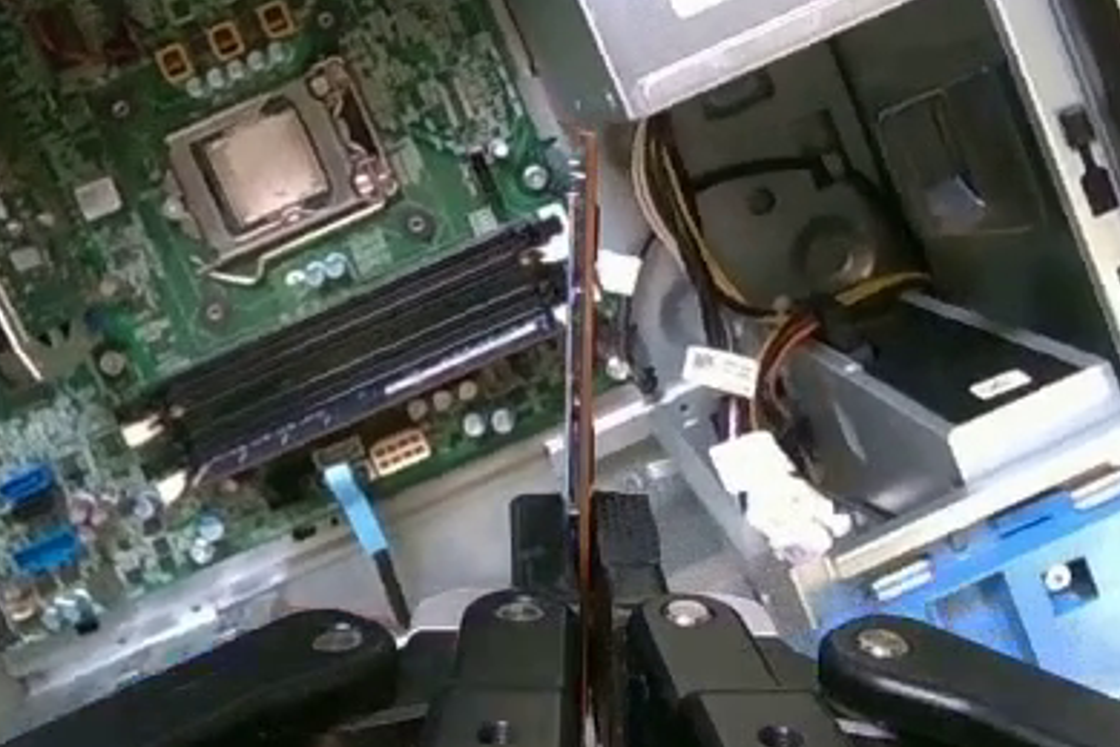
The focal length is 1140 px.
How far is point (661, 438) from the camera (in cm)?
39.1
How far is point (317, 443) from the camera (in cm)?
38.7
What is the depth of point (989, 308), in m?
0.324
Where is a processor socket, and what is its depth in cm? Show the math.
Location: (288, 165)
Edge pixels: (193, 215), (374, 129)
Size in the image = √((374 − 193)² + (215 − 129)²) = 200 px
Physical size ≈ 6.7 cm
Depth = focal length × physical size ÷ size in the image = 1140 × 6.7 ÷ 200 = 38.2 cm
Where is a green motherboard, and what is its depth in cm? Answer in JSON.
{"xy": [205, 93], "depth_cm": 38.0}
